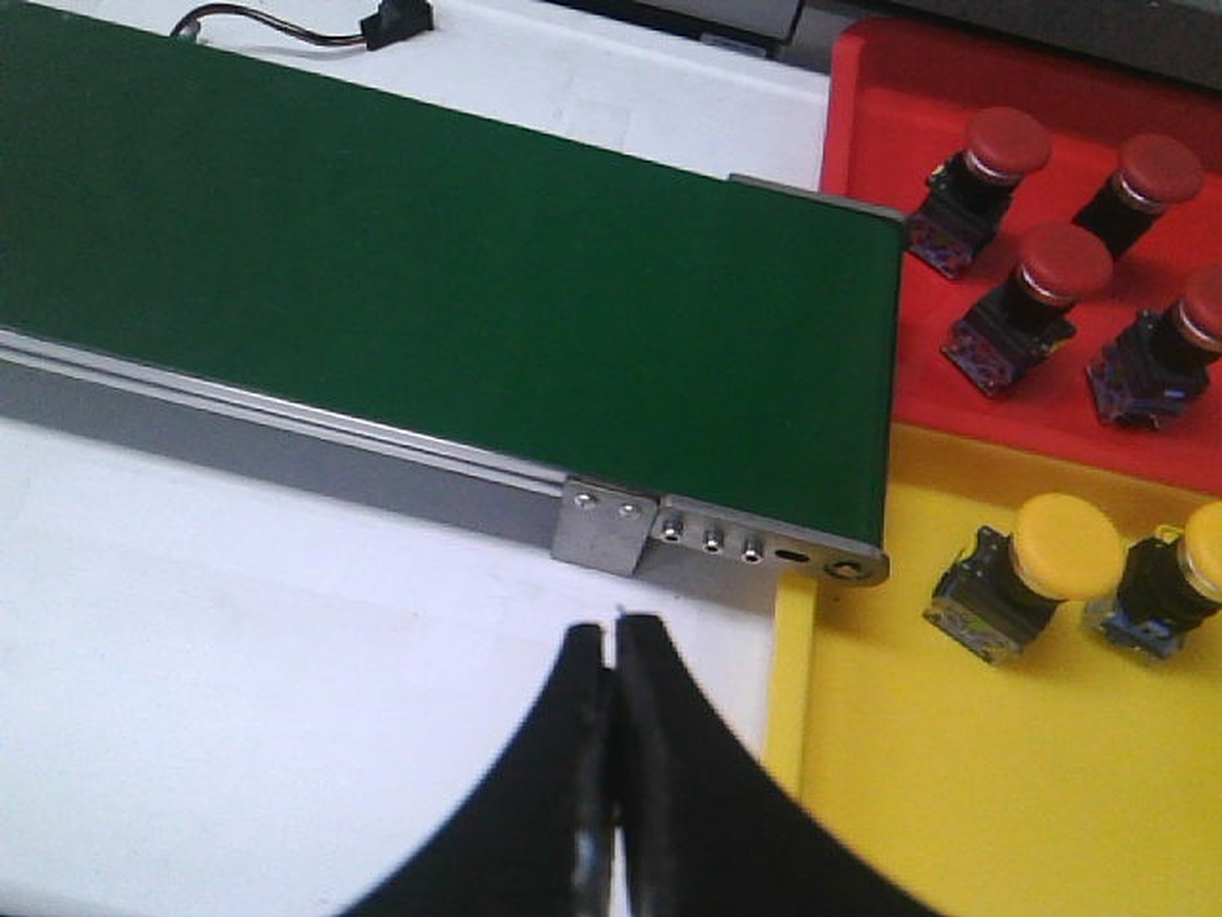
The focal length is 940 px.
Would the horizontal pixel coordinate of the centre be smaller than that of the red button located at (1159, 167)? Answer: yes
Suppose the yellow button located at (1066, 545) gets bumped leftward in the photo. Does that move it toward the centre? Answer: yes
